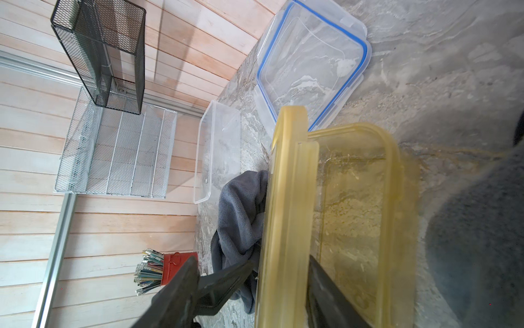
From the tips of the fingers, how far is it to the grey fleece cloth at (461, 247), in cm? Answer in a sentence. The gap is 14.7 cm.
